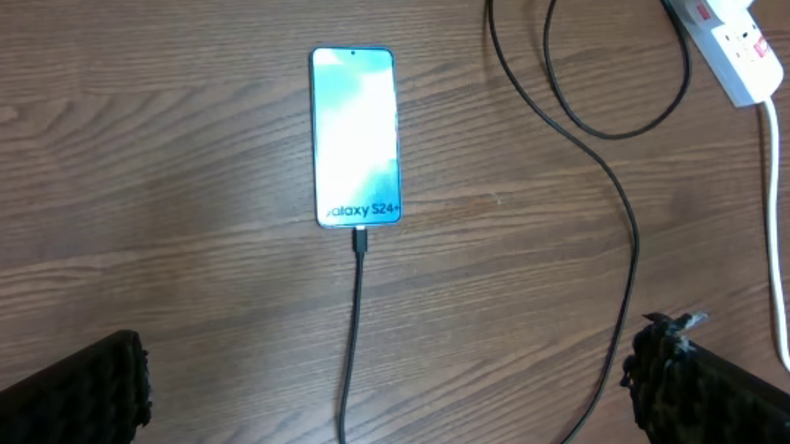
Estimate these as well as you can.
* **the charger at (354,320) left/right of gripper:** left
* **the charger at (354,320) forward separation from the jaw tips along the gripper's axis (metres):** 0.255
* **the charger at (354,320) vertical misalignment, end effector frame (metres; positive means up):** -0.216
